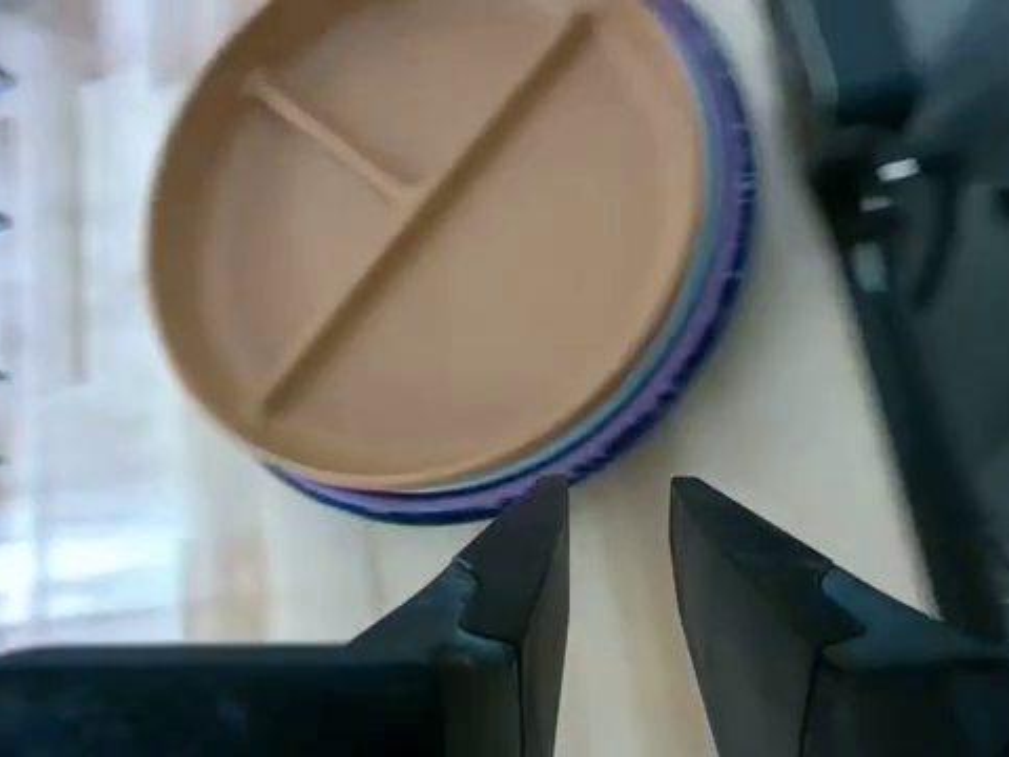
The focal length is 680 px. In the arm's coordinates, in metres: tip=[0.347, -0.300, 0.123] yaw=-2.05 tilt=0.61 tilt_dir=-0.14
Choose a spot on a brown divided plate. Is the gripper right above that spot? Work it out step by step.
Brown divided plate: pixel (431, 221)
Where the gripper would land: (676, 521)
Offset right in the image ≈ -0.071 m
Offset up in the image ≈ 0.095 m
Image right, in the arm's axes = (cos(yaw), sin(yaw)) = (cos(-2.05), sin(-2.05)) = (-0.461, -0.887)
Image up, in the arm's axes = (-sin(yaw), cos(yaw)) = (0.887, -0.461)
Move = offset right * image right + offset up * image up = -0.071 * (-0.461, -0.887) + 0.095 * (0.887, -0.461) = (0.117, 0.019) m
Goal = tip + move = (0.347, -0.300) + (0.117, 0.019) = (0.464, -0.281) m
Length of the move = sqrt(0.117^2 + 0.019^2) = 0.119 m
Lined up (within 0.02 m)? 0.119 >= 0.02, so no
